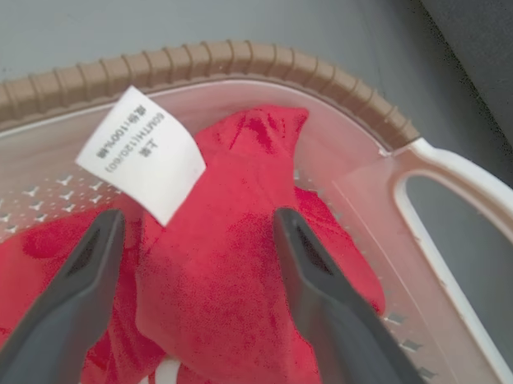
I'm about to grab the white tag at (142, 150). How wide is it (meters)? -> 0.029 m
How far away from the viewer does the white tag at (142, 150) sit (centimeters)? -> 10.1 cm
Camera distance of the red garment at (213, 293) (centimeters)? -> 10.6 cm
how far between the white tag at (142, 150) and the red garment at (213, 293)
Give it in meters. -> 0.042 m
